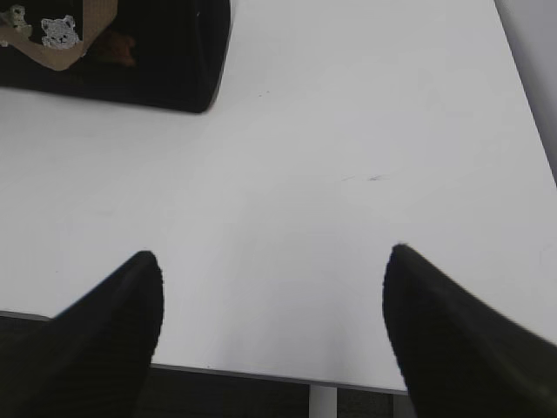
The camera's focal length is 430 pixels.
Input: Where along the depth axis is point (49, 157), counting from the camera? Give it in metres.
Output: ~0.373 metres
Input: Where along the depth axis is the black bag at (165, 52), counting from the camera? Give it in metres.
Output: ~0.355 metres
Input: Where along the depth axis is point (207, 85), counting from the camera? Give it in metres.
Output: ~0.389 metres
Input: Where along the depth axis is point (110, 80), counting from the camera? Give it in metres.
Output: ~0.384 metres
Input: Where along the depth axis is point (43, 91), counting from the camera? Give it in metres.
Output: ~0.405 metres
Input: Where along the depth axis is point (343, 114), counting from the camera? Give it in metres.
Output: ~0.420 metres
